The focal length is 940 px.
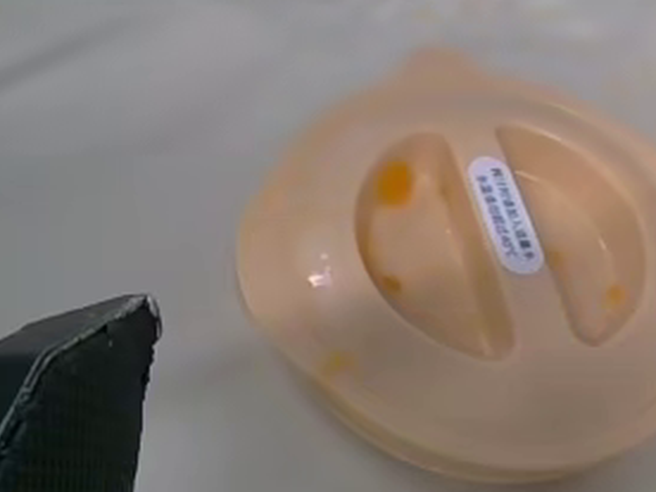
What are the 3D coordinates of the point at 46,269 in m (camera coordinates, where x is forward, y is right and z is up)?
(0.258, -0.075, -0.006)

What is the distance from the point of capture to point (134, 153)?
28.5 cm

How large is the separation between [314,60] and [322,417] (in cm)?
13.1

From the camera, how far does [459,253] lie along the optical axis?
0.252 meters

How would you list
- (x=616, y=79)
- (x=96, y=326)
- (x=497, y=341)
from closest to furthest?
(x=96, y=326)
(x=497, y=341)
(x=616, y=79)

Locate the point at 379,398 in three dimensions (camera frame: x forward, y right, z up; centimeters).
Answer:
(22.9, 1.3, -3.7)

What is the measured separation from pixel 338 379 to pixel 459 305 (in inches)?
1.54

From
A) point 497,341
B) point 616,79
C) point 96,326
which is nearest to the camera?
point 96,326

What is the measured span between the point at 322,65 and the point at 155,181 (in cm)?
7.4

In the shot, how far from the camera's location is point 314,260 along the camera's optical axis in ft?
0.800

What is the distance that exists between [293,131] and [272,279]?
72 millimetres

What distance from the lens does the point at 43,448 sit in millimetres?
72

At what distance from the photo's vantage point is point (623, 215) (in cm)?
26.7

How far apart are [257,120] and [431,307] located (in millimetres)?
92

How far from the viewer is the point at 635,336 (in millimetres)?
243

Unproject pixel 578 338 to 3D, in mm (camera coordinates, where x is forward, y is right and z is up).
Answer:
(241, 66, -24)

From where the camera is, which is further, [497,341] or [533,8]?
[533,8]

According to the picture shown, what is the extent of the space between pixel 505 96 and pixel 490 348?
86 mm

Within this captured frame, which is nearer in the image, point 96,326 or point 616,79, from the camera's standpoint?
point 96,326

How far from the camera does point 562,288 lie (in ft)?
0.823

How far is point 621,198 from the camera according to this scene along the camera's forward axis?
270 mm

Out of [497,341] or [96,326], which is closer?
[96,326]

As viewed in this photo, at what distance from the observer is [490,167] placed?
0.862ft
